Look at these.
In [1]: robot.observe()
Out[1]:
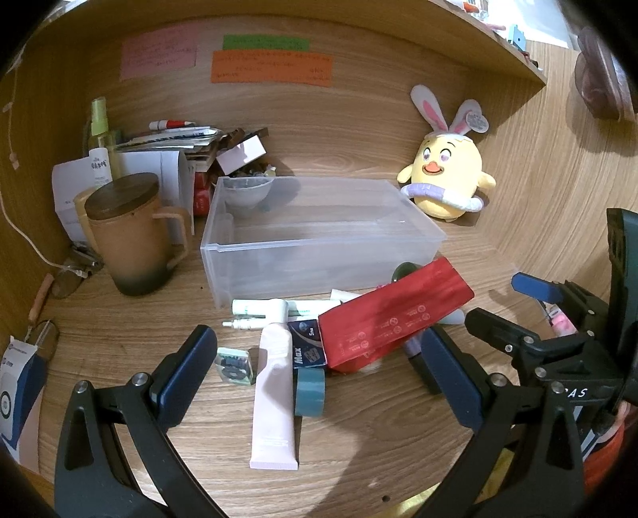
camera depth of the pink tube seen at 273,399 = 6.1 inches
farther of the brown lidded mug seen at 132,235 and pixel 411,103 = pixel 411,103
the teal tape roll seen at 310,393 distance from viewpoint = 5.7 inches
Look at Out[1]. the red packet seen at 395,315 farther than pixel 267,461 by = 2.2 inches
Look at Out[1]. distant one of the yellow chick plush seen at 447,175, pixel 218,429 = the yellow chick plush seen at 447,175
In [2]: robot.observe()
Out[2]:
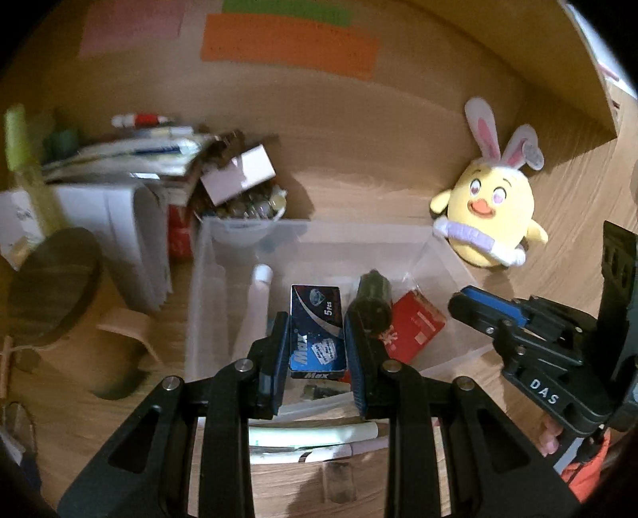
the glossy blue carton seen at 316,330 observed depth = 4.6 inches
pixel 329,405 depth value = 4.5 inches
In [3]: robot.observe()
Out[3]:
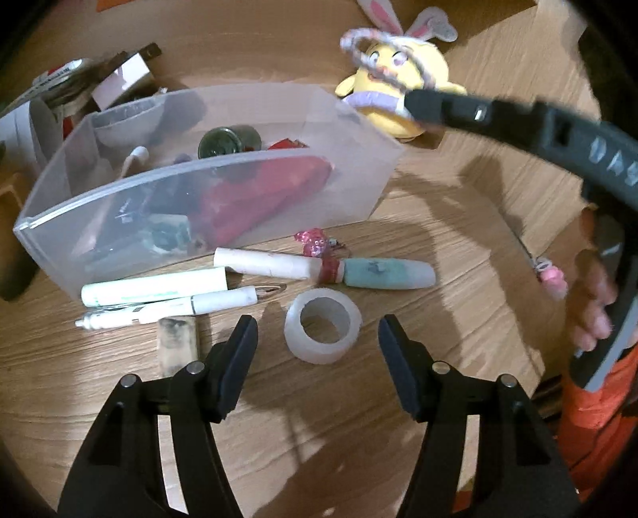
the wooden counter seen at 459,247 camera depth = 8.5 inches
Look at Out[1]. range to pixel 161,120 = 12.2 inches
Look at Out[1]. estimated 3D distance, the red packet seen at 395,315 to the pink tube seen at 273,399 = 4.4 inches
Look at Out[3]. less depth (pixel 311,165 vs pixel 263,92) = pixel 311,165
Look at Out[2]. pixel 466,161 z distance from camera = 14.4 inches
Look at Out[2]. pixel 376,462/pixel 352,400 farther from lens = pixel 376,462
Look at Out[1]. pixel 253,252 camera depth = 7.9 inches
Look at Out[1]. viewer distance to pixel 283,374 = 6.7 inches
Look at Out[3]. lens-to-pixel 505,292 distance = 7.6 inches
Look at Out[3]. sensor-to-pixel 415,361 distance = 3.0 inches
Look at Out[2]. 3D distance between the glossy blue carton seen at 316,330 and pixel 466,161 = 16.7 inches
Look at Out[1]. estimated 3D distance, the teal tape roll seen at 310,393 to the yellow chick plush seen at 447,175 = 16.1 inches
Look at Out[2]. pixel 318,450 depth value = 5.5 inches
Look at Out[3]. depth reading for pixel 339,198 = 6.7 inches
